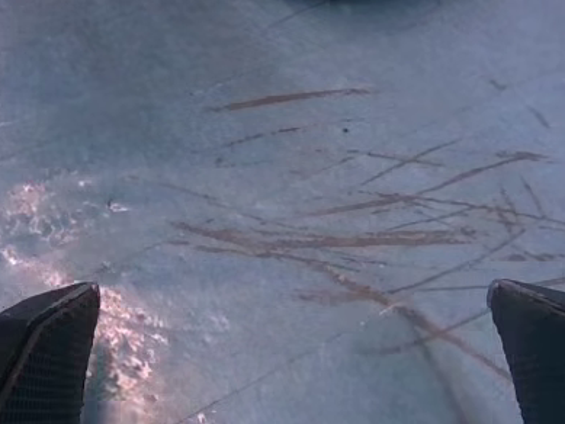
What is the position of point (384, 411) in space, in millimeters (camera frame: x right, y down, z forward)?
(21, 41, 118)

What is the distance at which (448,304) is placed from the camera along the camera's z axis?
13.3 centimetres

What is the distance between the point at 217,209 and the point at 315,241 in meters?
0.024

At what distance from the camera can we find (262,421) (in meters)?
0.111

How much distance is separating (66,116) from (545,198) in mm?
124

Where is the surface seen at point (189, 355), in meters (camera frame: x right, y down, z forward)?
(-0.019, 0.029, 0.115)

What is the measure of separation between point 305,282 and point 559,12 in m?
0.136

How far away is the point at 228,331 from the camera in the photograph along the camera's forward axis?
11.9cm

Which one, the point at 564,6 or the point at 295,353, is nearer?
the point at 295,353

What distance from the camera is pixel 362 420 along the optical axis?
4.56 inches

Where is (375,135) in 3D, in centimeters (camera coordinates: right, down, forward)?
(2.4, -2.0, 15.5)

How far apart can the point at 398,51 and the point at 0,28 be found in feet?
0.367

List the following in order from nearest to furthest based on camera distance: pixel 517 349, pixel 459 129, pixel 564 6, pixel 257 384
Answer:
1. pixel 517 349
2. pixel 257 384
3. pixel 459 129
4. pixel 564 6

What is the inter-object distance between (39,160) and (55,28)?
4.4 centimetres

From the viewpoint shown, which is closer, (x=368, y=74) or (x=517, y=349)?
(x=517, y=349)

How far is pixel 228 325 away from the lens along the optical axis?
12.0cm

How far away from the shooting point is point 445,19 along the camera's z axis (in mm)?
185

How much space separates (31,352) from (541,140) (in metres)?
0.146

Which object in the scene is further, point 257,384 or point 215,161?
point 215,161

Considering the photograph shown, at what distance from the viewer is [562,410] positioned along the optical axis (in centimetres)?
8.3

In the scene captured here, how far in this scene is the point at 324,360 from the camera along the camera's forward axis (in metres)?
0.120

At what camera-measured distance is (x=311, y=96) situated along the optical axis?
0.158 m

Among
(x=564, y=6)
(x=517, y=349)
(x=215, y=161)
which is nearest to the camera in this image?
(x=517, y=349)
